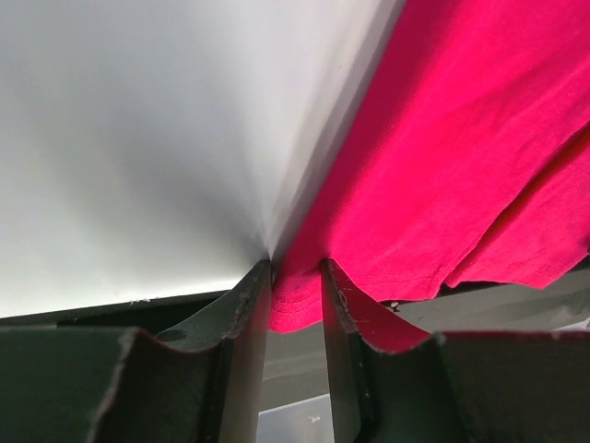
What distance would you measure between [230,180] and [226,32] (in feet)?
0.142

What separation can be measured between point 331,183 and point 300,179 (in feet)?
0.036

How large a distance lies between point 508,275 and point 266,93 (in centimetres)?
20.2

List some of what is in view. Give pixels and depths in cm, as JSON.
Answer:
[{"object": "bunched hem", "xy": [297, 305], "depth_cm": 15.9}]

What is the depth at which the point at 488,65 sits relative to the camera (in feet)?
0.351

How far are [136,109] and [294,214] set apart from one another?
6.4 centimetres

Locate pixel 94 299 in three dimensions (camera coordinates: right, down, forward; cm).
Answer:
(-7.5, 2.9, 13.1)

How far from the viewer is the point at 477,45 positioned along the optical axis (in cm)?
10.0

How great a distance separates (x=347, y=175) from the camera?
0.120 metres

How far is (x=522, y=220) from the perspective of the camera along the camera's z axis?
17.6 centimetres

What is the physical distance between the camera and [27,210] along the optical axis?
0.097 metres

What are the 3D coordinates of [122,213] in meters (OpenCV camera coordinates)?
(-0.053, -0.002, 0.108)

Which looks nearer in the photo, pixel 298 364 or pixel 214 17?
pixel 214 17

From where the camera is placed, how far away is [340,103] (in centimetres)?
10.5

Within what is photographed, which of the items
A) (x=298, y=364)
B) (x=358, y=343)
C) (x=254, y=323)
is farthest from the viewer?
(x=298, y=364)

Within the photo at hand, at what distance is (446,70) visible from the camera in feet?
0.335

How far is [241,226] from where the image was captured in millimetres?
129

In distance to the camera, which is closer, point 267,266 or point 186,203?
point 186,203
